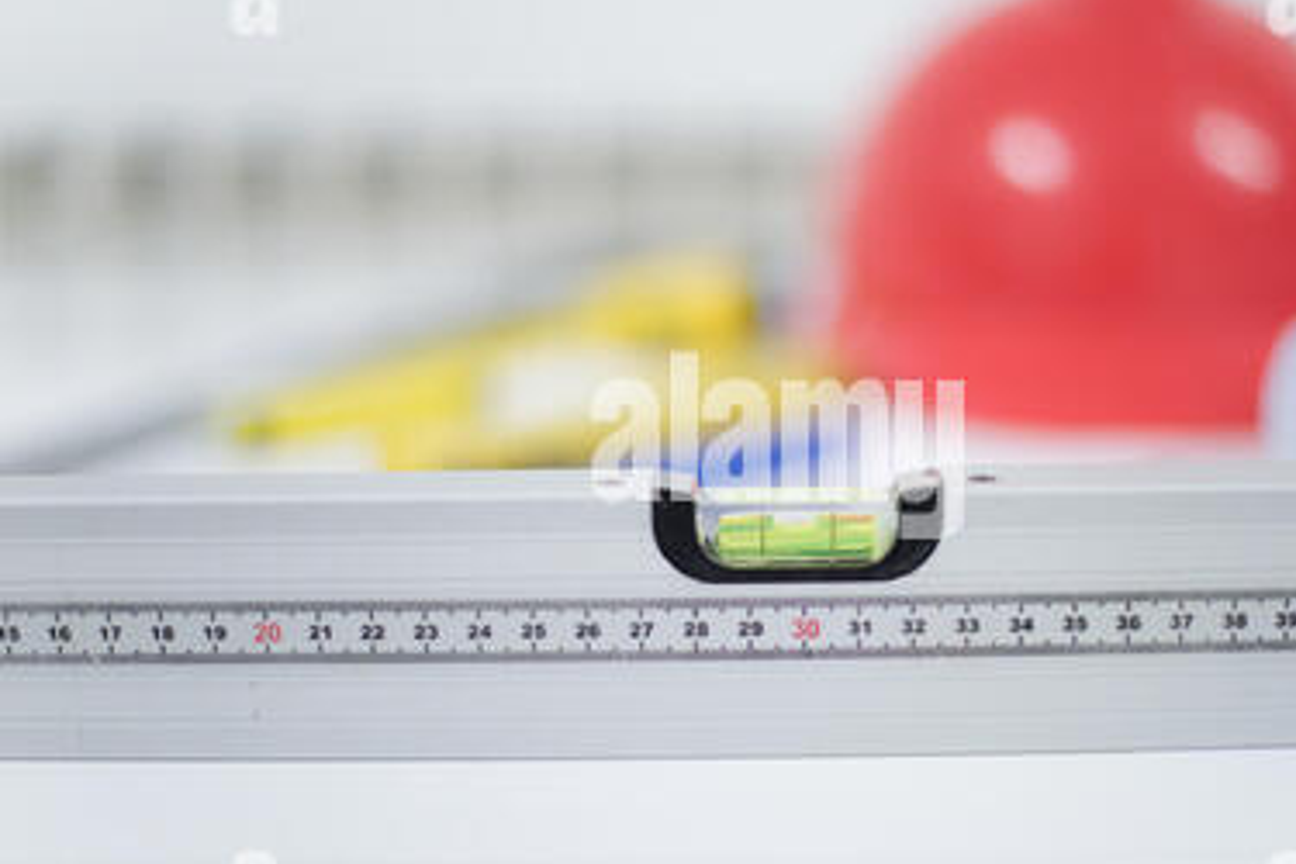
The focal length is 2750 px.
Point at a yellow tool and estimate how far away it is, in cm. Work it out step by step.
Location: (533, 371)
Edge pixels: (243, 440), (755, 309)
Span in pixels = √((755 - 243)² + (440 - 309)²) = 528 px
True span ≈ 21.6 cm
Distance = focal length × true span / span in pixels = 2750 × 21.6 / 528 = 112.5 cm
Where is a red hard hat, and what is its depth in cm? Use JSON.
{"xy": [1104, 209], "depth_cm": 102.0}
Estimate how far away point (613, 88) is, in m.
1.480
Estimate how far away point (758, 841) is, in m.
0.750
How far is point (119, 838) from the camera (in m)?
0.752
